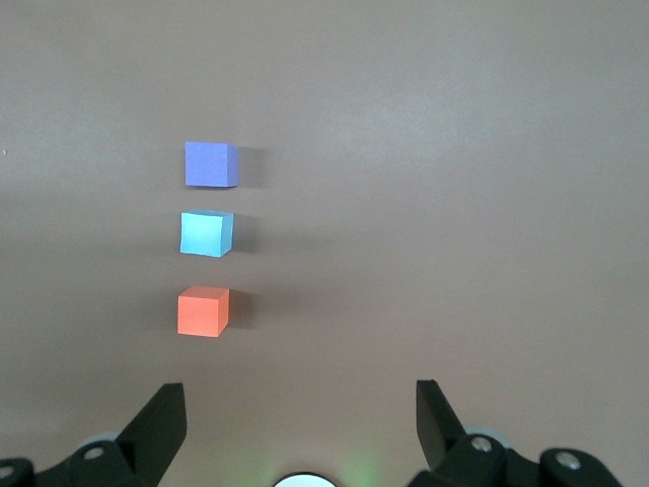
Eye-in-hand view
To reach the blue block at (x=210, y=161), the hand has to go left.
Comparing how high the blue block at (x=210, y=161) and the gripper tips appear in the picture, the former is higher.
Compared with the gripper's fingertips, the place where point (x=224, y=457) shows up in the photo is lower.
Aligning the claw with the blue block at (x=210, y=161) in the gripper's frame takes 5.8 inches to the left and 5.1 inches up.
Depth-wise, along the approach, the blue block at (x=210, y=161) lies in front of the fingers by 15.7 inches.
